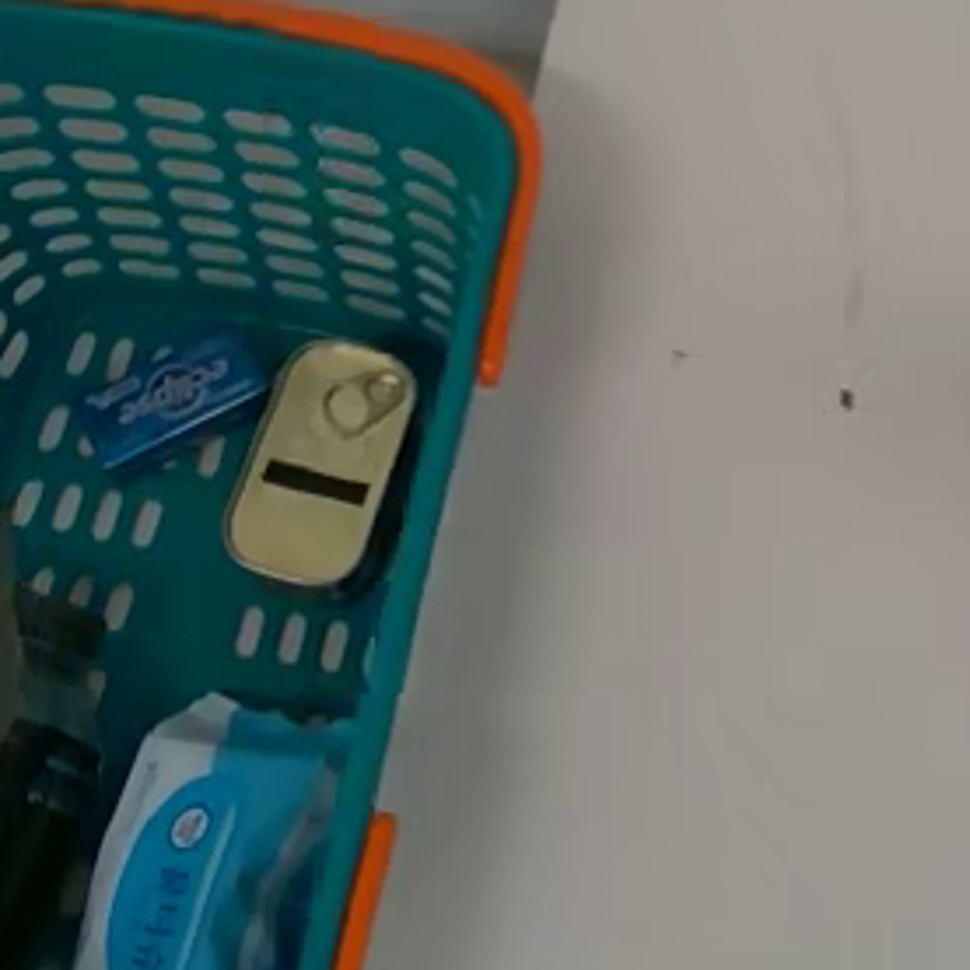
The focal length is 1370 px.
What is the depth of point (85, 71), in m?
0.492
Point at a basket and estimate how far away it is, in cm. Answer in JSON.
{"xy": [397, 597], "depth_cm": 36.8}
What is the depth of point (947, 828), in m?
0.410
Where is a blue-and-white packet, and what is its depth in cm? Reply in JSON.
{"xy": [201, 915], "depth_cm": 45.8}
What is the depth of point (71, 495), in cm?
58.9
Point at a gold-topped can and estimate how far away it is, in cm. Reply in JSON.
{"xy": [327, 467], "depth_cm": 54.5}
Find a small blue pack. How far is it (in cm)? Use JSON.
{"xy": [180, 400], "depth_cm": 58.1}
